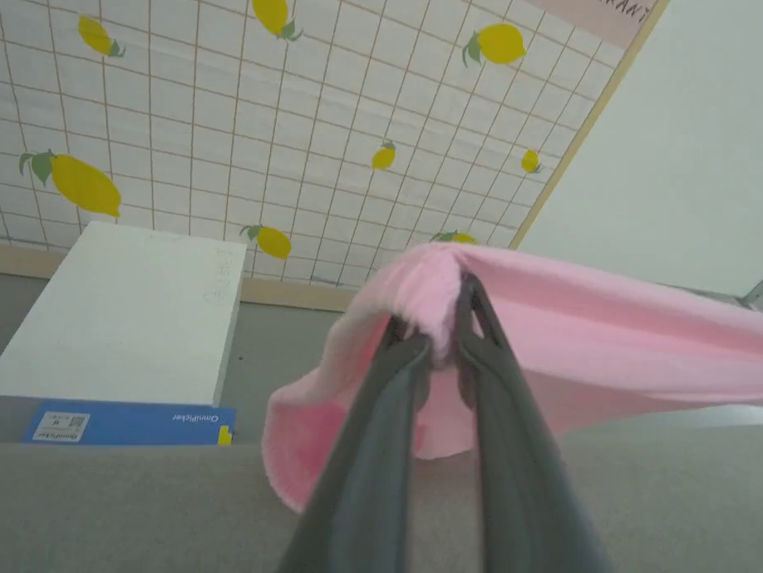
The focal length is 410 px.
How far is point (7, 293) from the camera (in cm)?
60.8
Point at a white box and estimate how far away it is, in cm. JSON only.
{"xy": [125, 334], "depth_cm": 48.4}
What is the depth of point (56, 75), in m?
0.46
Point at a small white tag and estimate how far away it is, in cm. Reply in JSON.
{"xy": [61, 426], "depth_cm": 38.0}
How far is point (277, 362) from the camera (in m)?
0.70
